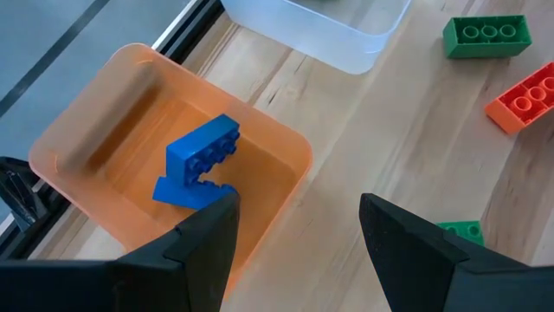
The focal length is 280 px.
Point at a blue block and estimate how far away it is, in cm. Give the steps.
Position in the image: (201, 150)
Edges: (166, 173), (237, 130)
Apparent span = √((237 − 166)² + (173 − 130)²) = 83 px
Actual span ≈ 6.6 cm
Distance = focal length × actual span ÷ apparent span = 280 × 6.6 ÷ 83 = 22.3 cm
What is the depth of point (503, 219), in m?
0.227
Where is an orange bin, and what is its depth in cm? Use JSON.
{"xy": [97, 156], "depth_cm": 26.3}
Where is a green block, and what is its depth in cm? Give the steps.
Position in the image: (486, 35)
Edges: (486, 16), (488, 57)
Apparent span = √((488 − 486)² + (57 − 16)²) = 41 px
Actual span ≈ 3.7 cm
Distance = focal length × actual span ÷ apparent span = 280 × 3.7 ÷ 41 = 25.3 cm
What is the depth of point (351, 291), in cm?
22.3
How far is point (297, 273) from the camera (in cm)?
22.9
